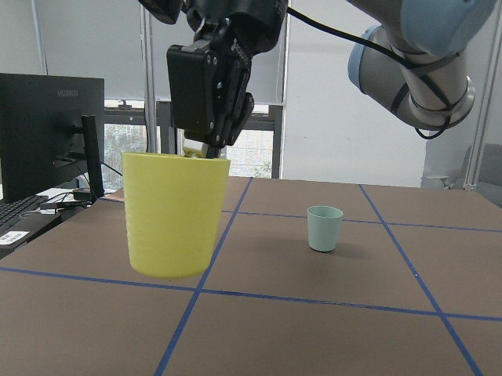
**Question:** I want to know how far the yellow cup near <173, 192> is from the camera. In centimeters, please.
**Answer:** approx. 24.2cm

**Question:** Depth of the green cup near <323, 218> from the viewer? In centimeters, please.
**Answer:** approx. 76.1cm

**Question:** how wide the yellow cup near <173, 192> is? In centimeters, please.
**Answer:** approx. 6.6cm

